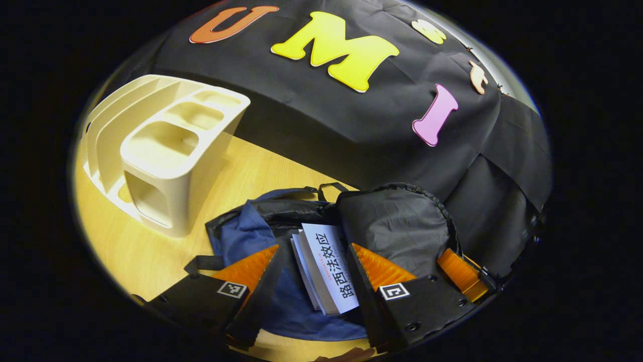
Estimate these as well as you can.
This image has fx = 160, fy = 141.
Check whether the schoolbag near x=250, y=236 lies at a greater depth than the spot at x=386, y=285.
Yes
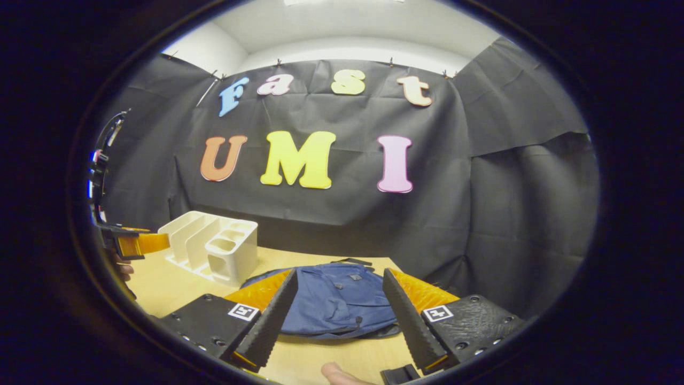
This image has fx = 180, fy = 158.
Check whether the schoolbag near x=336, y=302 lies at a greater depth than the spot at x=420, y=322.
Yes
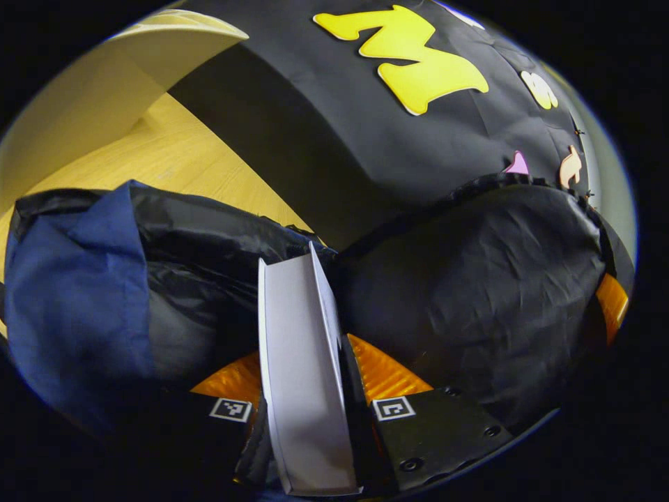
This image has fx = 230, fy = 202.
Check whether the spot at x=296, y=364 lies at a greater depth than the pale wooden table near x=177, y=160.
No
